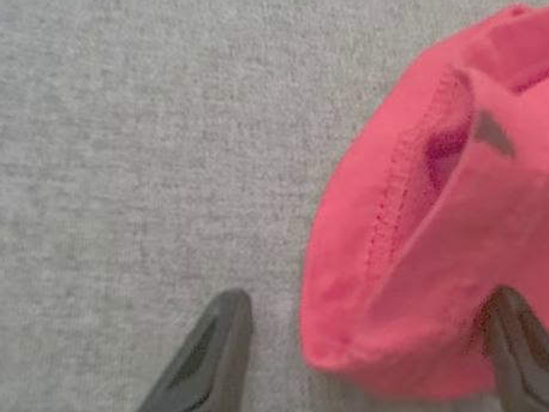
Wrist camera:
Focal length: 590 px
(1) How far from the camera would you say pixel column 1, row 29 is, in centimetres?
Solution: 12.7 cm.
(2) How far from the camera would you say pixel column 183, row 114 is, in centimetres?
Solution: 12.2 cm.
(3) How far from the camera would you say pixel column 108, row 410 is, in centimetres?
Solution: 9.0 cm.
(4) How far from the camera would you say pixel column 314, row 33 is, in centimetres?
Solution: 14.5 cm.
